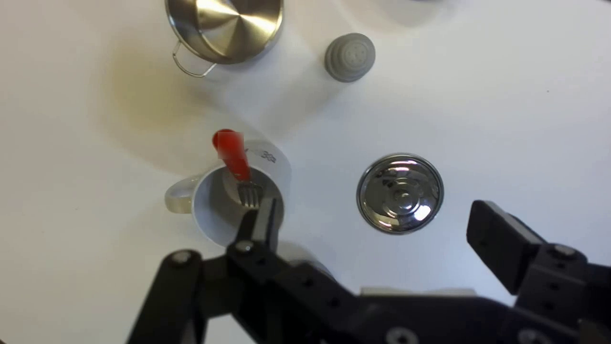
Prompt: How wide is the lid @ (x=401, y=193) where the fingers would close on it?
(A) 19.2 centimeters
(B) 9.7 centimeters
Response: (B) 9.7 centimeters

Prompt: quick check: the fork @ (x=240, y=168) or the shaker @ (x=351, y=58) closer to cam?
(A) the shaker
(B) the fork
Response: (B) the fork

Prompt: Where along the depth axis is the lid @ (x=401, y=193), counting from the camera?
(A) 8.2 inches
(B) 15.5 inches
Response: (B) 15.5 inches

